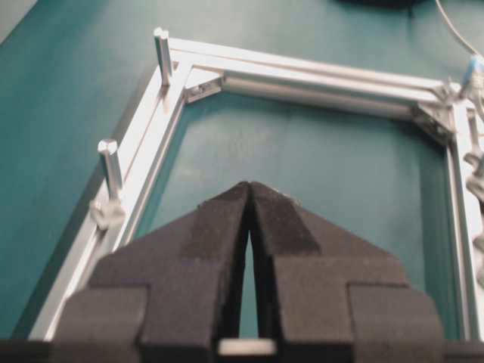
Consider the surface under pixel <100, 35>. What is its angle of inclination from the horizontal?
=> 0°
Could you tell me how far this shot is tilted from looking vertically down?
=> 39°
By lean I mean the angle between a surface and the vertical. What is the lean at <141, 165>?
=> 84°
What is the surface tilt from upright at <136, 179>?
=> 82°
